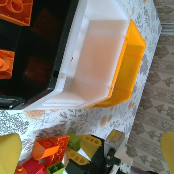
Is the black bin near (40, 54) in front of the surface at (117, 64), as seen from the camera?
yes
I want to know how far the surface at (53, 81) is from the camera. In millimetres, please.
The surface at (53, 81) sits about 141 mm away.
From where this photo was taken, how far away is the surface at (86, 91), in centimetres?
25.5 cm.
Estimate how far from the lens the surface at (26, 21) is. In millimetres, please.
About 156 mm.
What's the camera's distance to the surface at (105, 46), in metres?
About 0.242 m from the camera.
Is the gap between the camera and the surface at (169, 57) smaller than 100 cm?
yes
